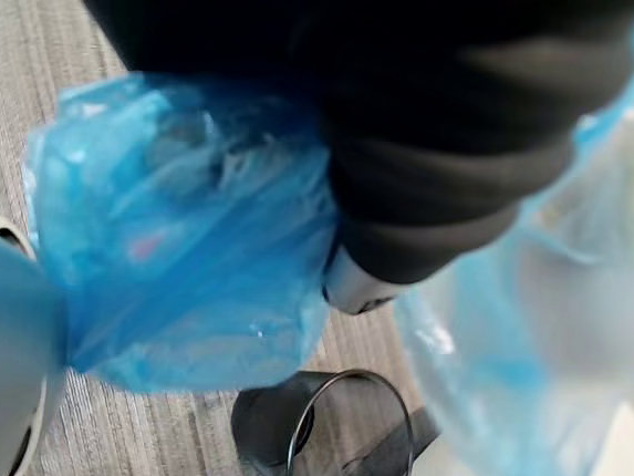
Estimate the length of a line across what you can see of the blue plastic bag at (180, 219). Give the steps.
Actual span: about 9.9 cm
Opposite edges: (176, 77), (186, 388)
Span in the image = sqrt((186 - 176)^2 + (388 - 77)^2) = 311 px
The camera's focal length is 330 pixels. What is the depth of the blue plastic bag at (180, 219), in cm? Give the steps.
Distance from the camera = focal length * actual span / span in the image = 330 * 9.9 / 311 = 10.5 cm
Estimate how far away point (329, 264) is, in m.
0.110
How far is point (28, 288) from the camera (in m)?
0.112
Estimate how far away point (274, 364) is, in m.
0.133
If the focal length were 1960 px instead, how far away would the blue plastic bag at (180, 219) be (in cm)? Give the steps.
Distance from the camera = focal length * actual span / span in the image = 1960 * 9.9 / 311 = 62.4 cm
